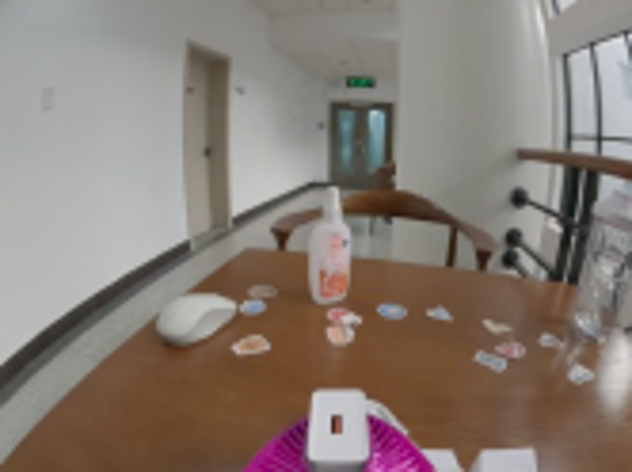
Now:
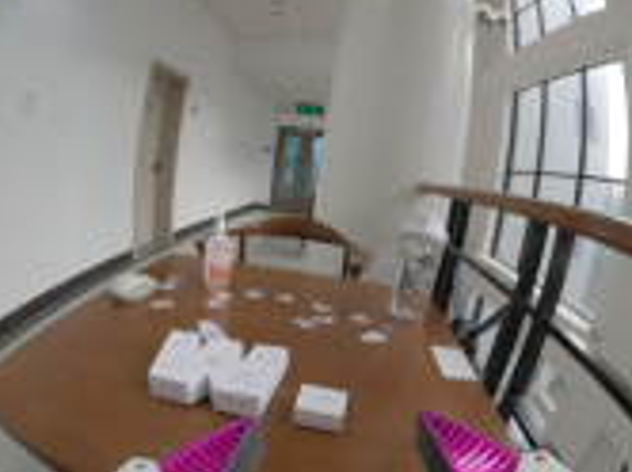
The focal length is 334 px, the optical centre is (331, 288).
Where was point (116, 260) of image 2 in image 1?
[172, 253]
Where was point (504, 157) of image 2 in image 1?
[563, 122]
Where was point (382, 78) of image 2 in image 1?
[458, 33]
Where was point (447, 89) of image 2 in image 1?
[527, 46]
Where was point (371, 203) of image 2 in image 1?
[465, 173]
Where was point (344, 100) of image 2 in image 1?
[418, 59]
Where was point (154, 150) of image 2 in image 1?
[202, 135]
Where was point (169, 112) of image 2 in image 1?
[213, 94]
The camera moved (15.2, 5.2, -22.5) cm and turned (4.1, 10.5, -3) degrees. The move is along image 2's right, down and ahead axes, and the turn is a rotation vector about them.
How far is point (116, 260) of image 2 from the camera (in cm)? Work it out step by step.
Match in image 1: (172, 253)
Lens distortion: too large to triangulate
Estimated depth ≈ 270.6 cm
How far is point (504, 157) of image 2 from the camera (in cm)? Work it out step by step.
Match in image 1: (563, 122)
Lens distortion: too large to triangulate
Estimated depth ≈ 572.0 cm
